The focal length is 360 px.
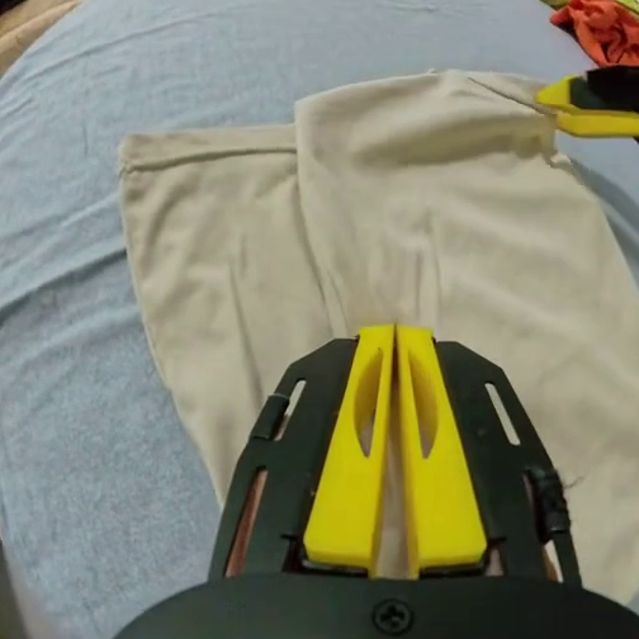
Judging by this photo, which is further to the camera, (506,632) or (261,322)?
(261,322)

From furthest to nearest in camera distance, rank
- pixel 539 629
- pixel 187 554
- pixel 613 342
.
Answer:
1. pixel 613 342
2. pixel 187 554
3. pixel 539 629

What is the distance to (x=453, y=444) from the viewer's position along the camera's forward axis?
0.245ft

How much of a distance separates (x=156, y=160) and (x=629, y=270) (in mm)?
335

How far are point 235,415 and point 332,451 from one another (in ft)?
0.281

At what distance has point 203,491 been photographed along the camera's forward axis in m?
0.154

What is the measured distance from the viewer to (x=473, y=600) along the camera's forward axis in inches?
1.64

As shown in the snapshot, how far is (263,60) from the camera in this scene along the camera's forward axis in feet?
0.881

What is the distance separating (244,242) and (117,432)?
4.52 inches

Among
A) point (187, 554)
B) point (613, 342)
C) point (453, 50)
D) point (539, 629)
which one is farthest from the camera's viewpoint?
point (453, 50)

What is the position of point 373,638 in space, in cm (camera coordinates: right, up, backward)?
(0.6, -4.7, -4.0)

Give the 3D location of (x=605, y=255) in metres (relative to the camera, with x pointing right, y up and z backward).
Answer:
(0.208, 0.051, -0.205)

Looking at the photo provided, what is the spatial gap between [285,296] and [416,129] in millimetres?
141

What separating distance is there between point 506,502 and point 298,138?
0.690 ft

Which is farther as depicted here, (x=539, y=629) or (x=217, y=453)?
(x=217, y=453)

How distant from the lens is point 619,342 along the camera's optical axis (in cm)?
18.5

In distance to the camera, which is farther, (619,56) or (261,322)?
(619,56)

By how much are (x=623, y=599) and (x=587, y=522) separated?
7.0 centimetres

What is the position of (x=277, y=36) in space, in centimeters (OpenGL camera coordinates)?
(-5.4, 27.1, -28.7)

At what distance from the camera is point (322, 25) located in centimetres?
30.1

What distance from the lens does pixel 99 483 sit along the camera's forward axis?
151 millimetres

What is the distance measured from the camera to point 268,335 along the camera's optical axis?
0.167 meters

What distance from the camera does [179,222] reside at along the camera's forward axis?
18.2 cm
